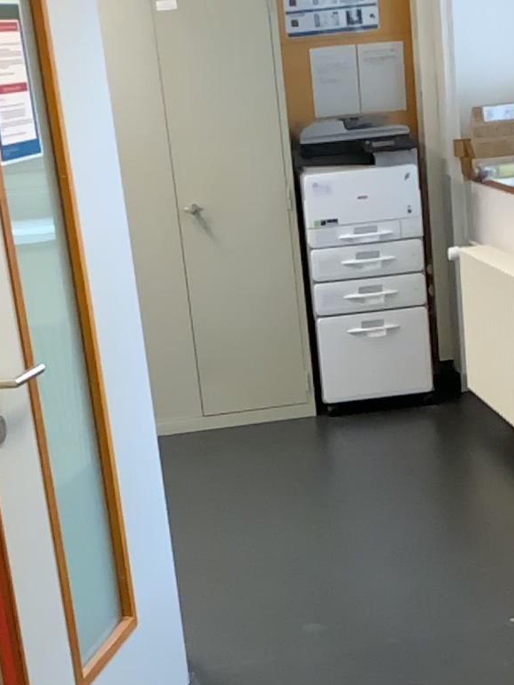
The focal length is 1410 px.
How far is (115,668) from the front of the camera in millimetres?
3089

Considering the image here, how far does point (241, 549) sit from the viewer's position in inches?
180

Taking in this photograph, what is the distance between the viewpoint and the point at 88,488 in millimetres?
2987

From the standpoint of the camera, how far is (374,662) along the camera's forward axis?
11.8 feet
